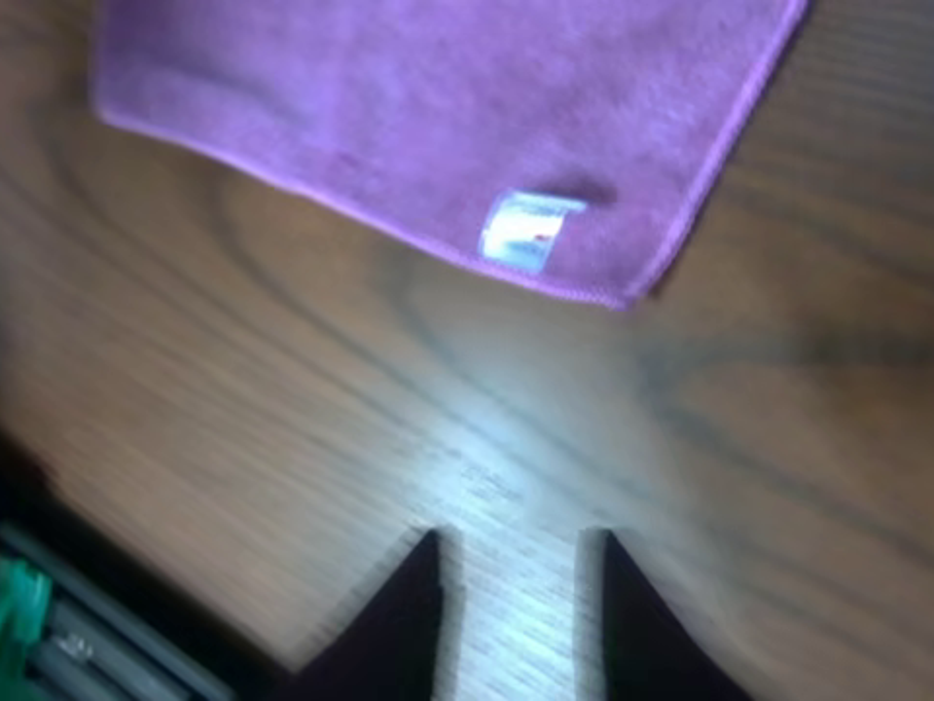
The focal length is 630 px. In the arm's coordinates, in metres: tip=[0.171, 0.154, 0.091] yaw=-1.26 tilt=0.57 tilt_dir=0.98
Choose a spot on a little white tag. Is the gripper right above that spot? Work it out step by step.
Little white tag: at (528, 226)
Where the gripper would land: (643, 466)
Offset right in the image ≈ -0.033 m
Offset up in the image ≈ 0.073 m
Image right, in the arm's axes = (cos(yaw), sin(yaw)) = (cos(-1.26), sin(-1.26)) = (0.306, -0.952)
Image up, in the arm's axes = (-sin(yaw), cos(yaw)) = (0.952, 0.306)
Move = offset right · image right + offset up · image up = -0.033 · (0.306, -0.952) + 0.073 · (0.952, 0.306) = (0.059, 0.054) m
Goal = tip + move = (0.171, 0.154) + (0.059, 0.054) = (0.230, 0.208) m
Distance to move = √(0.059² + 0.054²) = 0.080 m
Lined up (within 0.02 m)? 0.080 ≥ 0.02, so no
